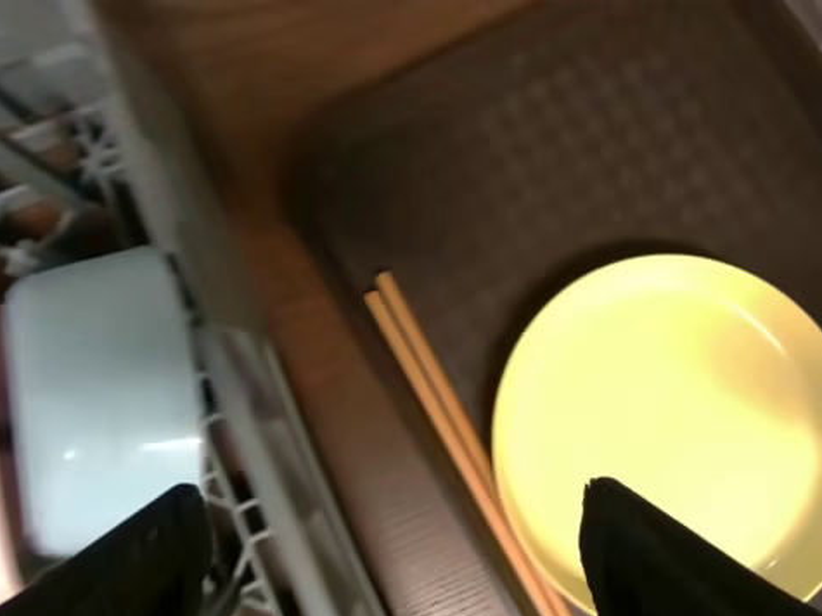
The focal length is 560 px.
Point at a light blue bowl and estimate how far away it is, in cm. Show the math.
Pixel: (102, 400)
Edge pixels: (12, 417), (200, 386)
Apparent span = sqrt((200 - 12)^2 + (417 - 386)^2) = 191 px
Physical span ≈ 5.5 cm
Distance = focal length * physical span / apparent span = 560 * 5.5 / 191 = 16.1 cm
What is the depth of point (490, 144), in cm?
31.1
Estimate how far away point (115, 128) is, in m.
0.208
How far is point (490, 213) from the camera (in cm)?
30.6
